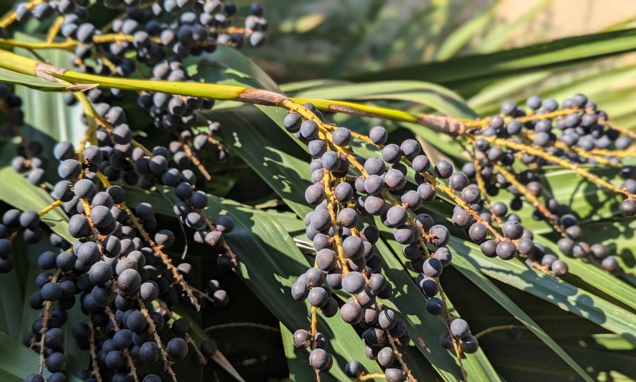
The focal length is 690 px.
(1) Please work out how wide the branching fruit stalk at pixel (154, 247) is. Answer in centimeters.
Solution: That'd be about 0.4 cm.
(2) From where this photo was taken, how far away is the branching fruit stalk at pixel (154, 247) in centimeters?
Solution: Depth: 34.6 cm.
